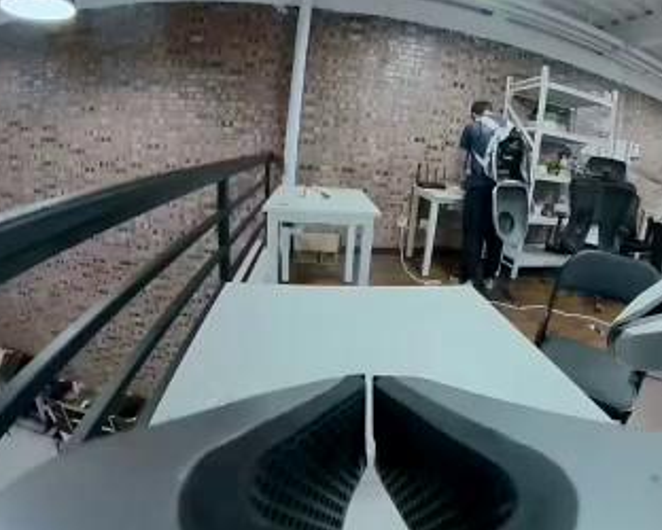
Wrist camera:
From the viewpoint of this photo, the spot at pixel (274,177) is 2.85 m away.
As far as I can tell, the spot at pixel (414,113) is 2.70 m from the camera.
The z-distance from the camera to the spot at pixel (194,7) is 2.27 m.
The z-distance from the camera to the spot at pixel (285,121) is 2.70 m.
In camera coordinates, the spot at pixel (467,56) has a depth of 2.50 m.
